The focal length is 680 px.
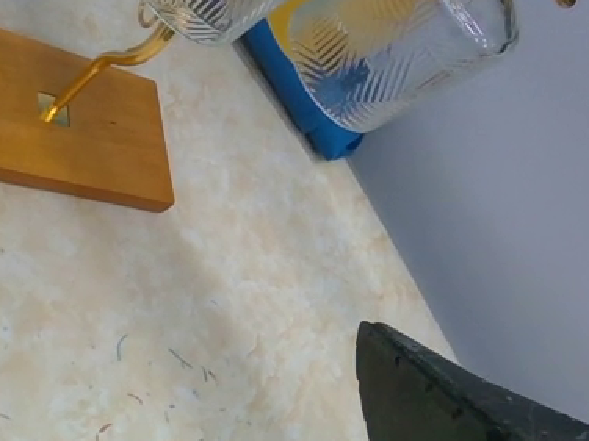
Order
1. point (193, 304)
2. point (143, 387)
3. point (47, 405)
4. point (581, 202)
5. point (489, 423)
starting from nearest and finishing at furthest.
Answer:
point (489, 423), point (47, 405), point (143, 387), point (193, 304), point (581, 202)

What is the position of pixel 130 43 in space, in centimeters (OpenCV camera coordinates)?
(-15.2, -16.4, 61.5)

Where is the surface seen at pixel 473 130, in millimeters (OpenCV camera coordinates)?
(198, -102, 831)

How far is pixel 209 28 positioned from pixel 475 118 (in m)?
0.558

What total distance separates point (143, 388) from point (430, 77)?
11.21 inches

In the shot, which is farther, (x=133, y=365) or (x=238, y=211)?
(x=238, y=211)

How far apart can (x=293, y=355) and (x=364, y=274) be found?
0.167 m

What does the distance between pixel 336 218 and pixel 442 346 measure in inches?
7.97

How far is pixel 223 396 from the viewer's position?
52.2 cm

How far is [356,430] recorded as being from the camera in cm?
62.8

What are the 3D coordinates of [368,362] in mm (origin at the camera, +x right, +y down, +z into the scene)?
(15, 30, 145)

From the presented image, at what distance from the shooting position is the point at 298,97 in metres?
0.745

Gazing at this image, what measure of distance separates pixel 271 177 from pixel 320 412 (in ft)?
0.768

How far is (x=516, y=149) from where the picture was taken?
814mm

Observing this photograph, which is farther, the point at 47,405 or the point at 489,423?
the point at 47,405

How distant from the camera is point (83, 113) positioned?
0.507 meters

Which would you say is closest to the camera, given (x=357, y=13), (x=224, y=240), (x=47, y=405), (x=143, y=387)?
(x=357, y=13)

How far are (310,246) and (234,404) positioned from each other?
21.1 centimetres

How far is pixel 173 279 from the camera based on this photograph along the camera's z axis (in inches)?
21.00

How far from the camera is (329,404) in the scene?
2.018ft

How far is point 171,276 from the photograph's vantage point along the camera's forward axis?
53.4 cm

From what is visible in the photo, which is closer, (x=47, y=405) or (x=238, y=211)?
(x=47, y=405)

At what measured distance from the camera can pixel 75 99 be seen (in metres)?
0.507
